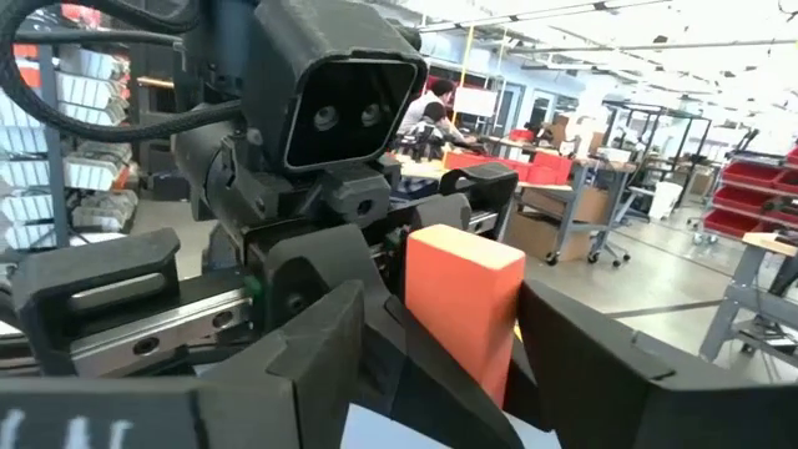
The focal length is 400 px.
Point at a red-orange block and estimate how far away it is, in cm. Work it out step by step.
Location: (464, 280)
Edge pixels: (407, 305), (514, 322)
Size in pixels = sqrt((514 - 407)^2 + (322 - 305)^2) = 108 px
True size ≈ 2.9 cm
Depth = focal length * true size / size in pixels = 400 * 2.9 / 108 = 10.7 cm
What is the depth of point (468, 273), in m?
0.100
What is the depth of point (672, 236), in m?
5.049
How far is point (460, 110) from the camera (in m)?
4.349
